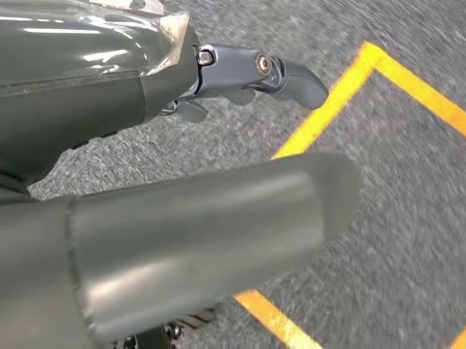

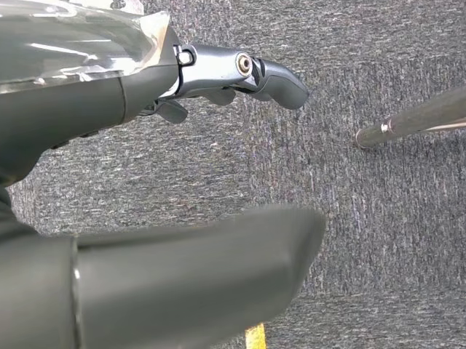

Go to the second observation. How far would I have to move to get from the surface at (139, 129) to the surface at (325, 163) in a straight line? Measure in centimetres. 31.6
